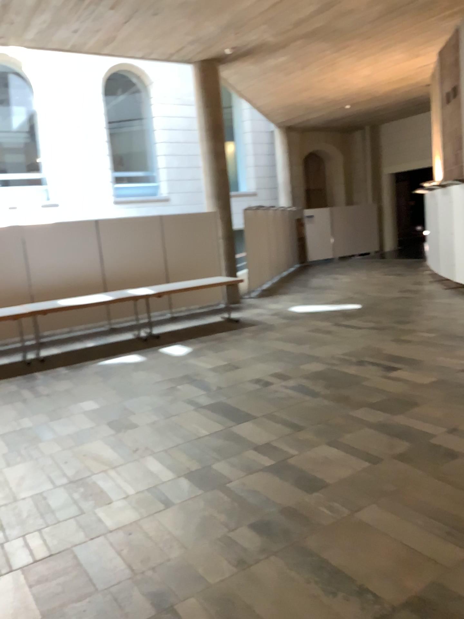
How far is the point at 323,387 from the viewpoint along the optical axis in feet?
16.1

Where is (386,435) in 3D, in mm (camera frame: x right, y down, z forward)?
(1108, 943, 3697)

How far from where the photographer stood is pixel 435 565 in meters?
2.30

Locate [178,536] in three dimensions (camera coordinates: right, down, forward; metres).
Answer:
(-0.27, 1.22, 2.70)

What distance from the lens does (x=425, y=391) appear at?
176 inches

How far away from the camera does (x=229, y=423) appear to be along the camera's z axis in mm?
4238

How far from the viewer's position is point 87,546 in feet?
8.88

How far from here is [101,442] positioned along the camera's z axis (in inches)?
160

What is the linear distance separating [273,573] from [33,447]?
246 cm

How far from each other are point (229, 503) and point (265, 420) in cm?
128

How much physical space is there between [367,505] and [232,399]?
2.15m

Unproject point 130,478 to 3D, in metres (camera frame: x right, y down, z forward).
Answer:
(-0.66, 1.16, 3.41)

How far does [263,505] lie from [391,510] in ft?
2.27

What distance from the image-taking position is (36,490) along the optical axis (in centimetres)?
338

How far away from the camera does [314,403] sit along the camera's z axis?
448 cm

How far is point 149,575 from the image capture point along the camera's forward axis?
2.42 m
